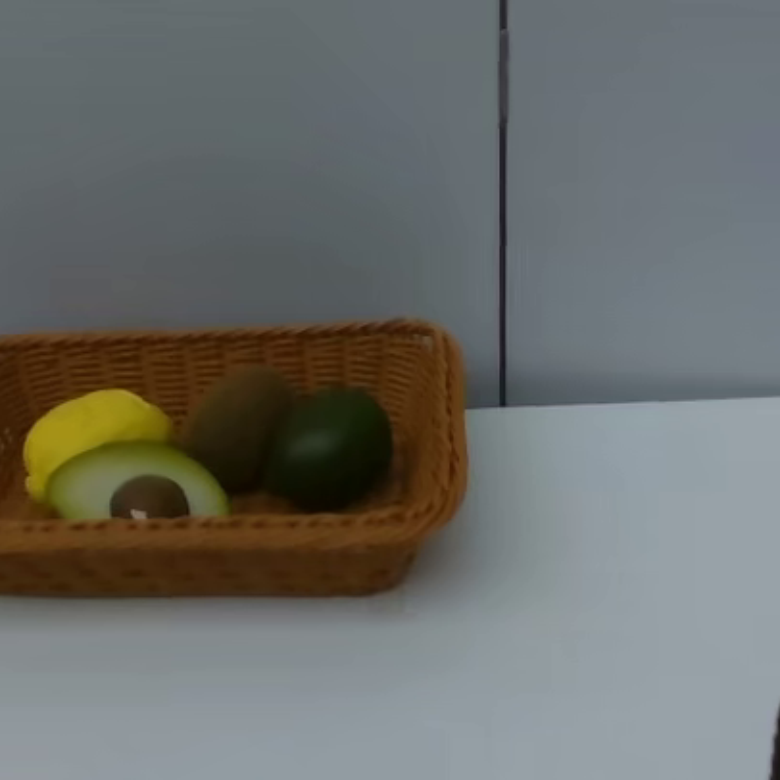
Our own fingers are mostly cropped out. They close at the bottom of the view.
The orange-tan basket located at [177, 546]: left or right of the hand?
=> Left
Measured only along the gripper's pointing direction, how far away from the fingertips is the orange-tan basket (m)? A rough figure will do.
=> 0.37 m
